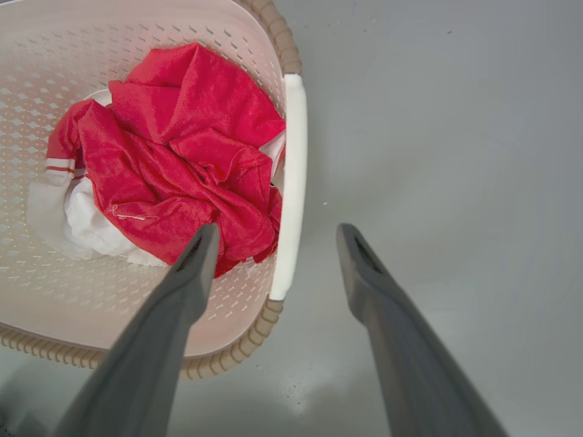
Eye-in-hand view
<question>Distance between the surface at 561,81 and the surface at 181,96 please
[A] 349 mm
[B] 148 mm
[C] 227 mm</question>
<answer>[A] 349 mm</answer>
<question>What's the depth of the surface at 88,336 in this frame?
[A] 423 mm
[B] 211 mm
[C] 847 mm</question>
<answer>[B] 211 mm</answer>
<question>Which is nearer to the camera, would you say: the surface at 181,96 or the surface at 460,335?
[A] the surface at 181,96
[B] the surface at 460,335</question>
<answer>[A] the surface at 181,96</answer>
